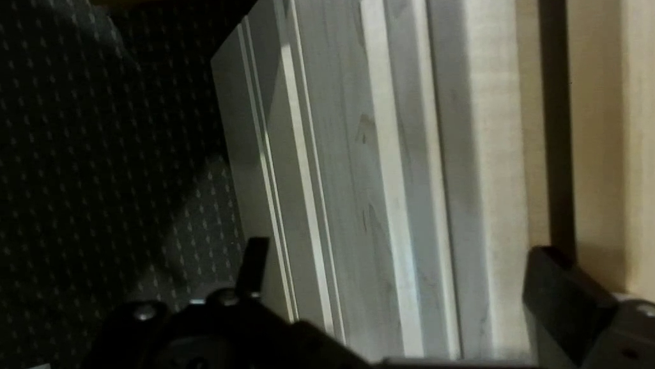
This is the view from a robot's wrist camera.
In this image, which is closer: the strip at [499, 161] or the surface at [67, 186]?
the strip at [499, 161]

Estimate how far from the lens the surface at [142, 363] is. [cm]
8.9 cm

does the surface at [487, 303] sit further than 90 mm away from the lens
yes

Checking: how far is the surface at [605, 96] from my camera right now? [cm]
12.6 cm

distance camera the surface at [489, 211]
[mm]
153 mm

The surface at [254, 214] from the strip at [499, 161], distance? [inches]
18.4 in

